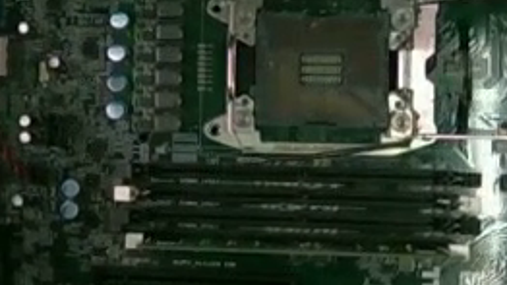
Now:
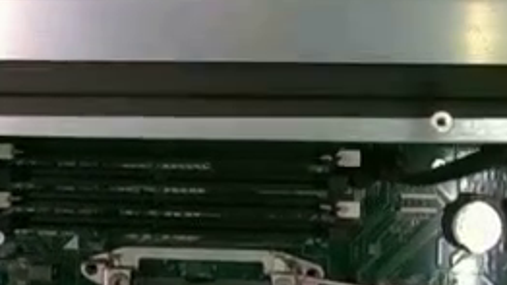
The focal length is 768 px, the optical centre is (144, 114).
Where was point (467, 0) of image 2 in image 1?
out of view
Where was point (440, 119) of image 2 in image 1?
out of view
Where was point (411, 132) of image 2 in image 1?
out of view
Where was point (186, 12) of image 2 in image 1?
out of view
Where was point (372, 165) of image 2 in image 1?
out of view
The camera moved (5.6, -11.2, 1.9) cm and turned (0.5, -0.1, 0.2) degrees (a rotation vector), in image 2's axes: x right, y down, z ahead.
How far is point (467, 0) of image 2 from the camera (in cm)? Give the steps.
Match in image 1: out of view, so can't triangulate
Depth ≈ 34.2 cm
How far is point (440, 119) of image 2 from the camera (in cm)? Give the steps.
Match in image 1: out of view, so can't triangulate
Depth ≈ 17.7 cm
